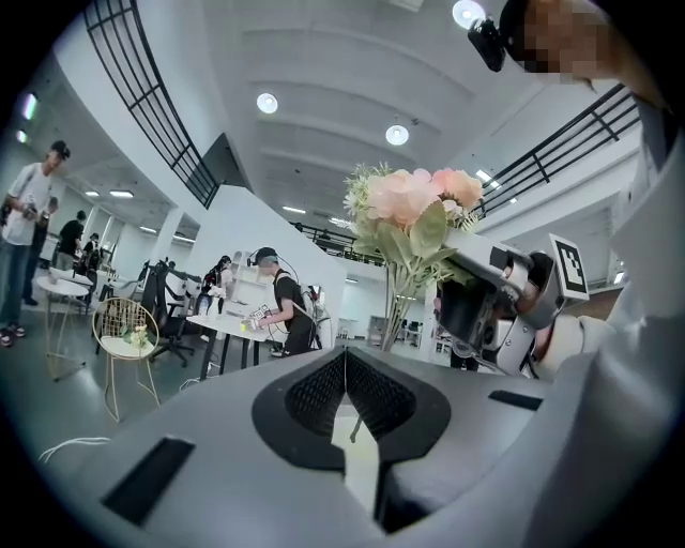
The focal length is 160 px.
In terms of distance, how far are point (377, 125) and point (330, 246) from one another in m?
4.339

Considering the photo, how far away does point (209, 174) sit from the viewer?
304.7 centimetres

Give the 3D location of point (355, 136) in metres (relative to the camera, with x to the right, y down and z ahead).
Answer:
(0.365, -4.327, 4.334)

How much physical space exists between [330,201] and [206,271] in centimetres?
612.4

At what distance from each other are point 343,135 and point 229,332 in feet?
19.483

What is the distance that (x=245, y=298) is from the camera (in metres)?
3.210

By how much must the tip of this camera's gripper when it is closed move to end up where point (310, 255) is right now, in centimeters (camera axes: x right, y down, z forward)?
(-81.6, -41.6, 371.6)

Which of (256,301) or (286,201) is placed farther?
(286,201)

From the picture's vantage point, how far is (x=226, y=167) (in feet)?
12.544

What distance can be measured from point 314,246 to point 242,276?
71.07 inches

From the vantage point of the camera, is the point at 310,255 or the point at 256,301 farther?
the point at 310,255

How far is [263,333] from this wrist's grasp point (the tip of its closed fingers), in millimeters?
1442

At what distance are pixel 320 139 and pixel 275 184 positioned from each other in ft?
10.708

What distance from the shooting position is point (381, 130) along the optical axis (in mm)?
3984

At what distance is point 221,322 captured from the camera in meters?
1.201

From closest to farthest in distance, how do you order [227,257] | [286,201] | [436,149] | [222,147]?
[227,257]
[222,147]
[436,149]
[286,201]

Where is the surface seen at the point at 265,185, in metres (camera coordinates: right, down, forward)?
(-3.560, -3.844, 6.426)

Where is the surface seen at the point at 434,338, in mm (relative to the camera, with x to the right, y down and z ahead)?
(1749, 1344, 2791)

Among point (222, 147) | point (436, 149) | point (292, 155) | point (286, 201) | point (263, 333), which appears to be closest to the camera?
point (263, 333)

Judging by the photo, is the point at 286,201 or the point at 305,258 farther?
the point at 286,201

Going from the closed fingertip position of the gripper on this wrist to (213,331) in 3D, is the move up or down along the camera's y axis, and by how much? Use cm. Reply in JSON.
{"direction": "down", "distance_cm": 49.4}

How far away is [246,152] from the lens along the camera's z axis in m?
4.176

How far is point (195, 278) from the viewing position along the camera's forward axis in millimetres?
2725

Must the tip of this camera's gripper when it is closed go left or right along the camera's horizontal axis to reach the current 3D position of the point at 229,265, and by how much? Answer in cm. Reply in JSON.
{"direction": "left", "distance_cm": 229.0}

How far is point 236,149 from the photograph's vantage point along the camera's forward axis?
143.39 inches

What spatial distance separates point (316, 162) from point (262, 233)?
3.863 meters

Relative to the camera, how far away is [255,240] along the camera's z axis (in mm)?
3496
